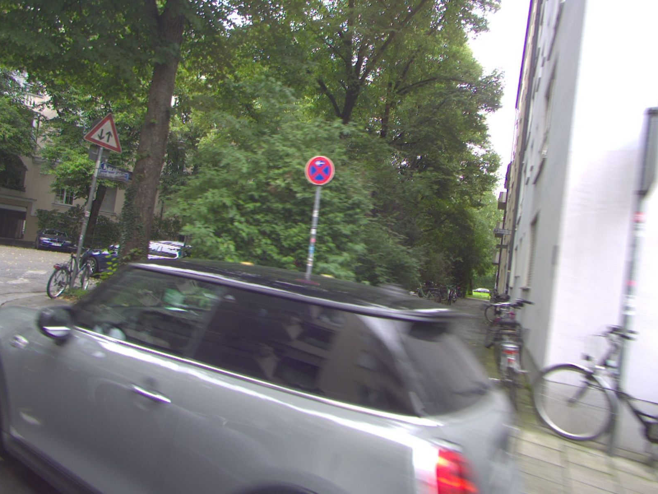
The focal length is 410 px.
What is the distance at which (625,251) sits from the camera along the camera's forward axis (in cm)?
416

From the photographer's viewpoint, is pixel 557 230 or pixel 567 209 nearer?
pixel 567 209

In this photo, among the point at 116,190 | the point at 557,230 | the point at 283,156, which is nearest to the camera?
the point at 557,230

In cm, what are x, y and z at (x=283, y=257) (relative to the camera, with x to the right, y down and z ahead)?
(-72, 15, 633)

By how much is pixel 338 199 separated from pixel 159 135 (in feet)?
16.2

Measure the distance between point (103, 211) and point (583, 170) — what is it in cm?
3768

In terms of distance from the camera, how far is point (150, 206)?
9.07 meters

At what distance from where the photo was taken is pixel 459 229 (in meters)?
41.2

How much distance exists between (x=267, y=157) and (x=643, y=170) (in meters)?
4.88

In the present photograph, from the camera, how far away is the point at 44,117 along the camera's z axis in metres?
27.3

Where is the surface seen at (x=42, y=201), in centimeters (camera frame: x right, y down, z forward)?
(-2324, -359, 3242)

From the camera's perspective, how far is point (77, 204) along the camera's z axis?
33713 mm

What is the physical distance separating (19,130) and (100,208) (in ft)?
37.6

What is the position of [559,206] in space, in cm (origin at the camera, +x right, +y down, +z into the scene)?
(281, -48, 503)

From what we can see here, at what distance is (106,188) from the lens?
2974 cm

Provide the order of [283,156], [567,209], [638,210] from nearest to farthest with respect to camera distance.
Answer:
[638,210], [567,209], [283,156]

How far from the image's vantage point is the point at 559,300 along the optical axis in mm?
4380

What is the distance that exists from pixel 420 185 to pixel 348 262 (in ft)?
21.4

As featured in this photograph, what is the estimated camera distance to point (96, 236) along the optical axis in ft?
95.3

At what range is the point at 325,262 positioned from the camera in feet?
21.3

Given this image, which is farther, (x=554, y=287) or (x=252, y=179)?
(x=252, y=179)

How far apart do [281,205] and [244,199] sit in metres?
0.61
